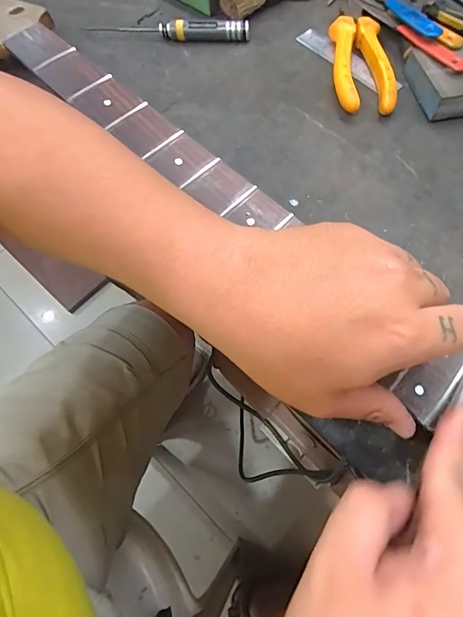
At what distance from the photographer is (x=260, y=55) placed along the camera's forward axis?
35.2 centimetres

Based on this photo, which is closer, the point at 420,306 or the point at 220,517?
the point at 420,306

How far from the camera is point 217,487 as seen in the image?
0.950 m

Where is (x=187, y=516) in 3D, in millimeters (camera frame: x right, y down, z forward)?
(-90, 458, 931)

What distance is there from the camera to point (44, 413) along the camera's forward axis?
1.439 ft

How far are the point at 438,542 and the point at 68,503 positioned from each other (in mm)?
386

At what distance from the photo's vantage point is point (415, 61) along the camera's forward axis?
31.6cm

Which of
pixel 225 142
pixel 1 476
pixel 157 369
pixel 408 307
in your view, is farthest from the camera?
pixel 157 369

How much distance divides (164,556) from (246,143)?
0.539 metres

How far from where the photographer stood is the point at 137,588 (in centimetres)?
51.8

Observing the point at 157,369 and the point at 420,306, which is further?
the point at 157,369

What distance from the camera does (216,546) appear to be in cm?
89.9

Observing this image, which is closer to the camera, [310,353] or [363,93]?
[310,353]

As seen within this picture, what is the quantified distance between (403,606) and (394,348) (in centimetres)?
9.3

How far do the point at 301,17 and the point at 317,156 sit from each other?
0.187 meters

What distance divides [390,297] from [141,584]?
51.5cm

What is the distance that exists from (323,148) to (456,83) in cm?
12.8

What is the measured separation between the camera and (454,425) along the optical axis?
0.635 ft

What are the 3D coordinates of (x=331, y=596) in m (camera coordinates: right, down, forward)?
(0.038, 0.106, 0.152)

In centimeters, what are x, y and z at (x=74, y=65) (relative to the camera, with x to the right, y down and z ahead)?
(-12.8, -20.2, 30.8)

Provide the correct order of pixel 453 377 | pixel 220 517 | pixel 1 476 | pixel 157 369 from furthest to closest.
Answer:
pixel 220 517
pixel 157 369
pixel 1 476
pixel 453 377

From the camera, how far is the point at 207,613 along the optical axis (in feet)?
2.129

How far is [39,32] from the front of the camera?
32.3 cm
